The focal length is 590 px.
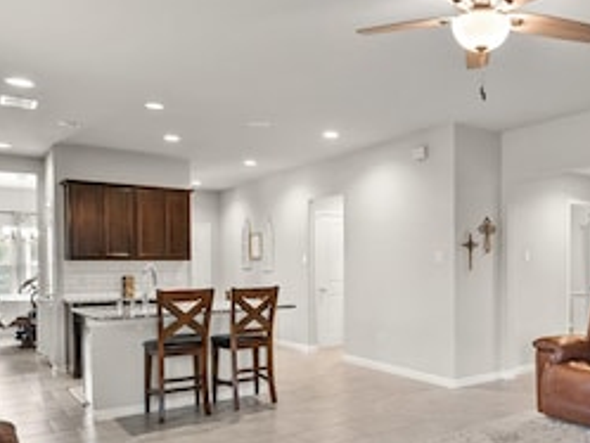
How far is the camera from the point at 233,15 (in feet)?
11.7

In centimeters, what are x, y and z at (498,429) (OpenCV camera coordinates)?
(149, 155, 403)

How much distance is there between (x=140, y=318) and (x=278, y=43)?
9.13 ft

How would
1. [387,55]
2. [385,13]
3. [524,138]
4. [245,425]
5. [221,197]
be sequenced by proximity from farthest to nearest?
[221,197]
[524,138]
[245,425]
[387,55]
[385,13]

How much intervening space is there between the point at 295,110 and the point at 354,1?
243 centimetres

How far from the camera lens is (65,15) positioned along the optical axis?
3.77 meters

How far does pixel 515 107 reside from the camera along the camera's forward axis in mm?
5063

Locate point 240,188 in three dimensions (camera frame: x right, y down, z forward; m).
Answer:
(-0.78, -0.54, 10.99)

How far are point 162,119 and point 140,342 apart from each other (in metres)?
2.15

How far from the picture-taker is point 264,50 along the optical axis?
161 inches

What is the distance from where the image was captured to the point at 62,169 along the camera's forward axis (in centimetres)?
801

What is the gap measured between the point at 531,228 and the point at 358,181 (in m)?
2.21

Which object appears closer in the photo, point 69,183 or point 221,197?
point 69,183

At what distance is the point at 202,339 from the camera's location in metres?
5.26

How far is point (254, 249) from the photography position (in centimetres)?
1017

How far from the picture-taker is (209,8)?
11.5 feet

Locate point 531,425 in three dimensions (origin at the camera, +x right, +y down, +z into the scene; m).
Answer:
(1.78, 1.55, 4.07)

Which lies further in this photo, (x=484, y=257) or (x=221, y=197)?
(x=221, y=197)

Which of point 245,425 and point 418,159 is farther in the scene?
point 418,159

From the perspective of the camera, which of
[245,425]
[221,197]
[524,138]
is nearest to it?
[245,425]

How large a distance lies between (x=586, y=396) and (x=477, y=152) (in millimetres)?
2893

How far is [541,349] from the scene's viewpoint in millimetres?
4269

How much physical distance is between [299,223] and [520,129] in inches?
152
